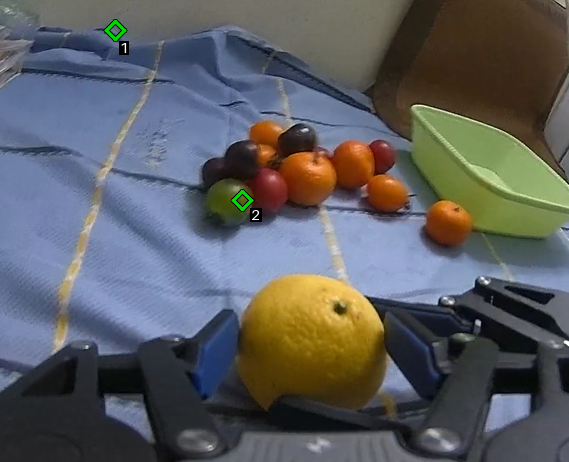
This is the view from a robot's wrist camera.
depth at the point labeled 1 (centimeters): 42.2
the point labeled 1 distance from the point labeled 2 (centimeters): 33.5
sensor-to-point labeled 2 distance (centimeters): 24.5
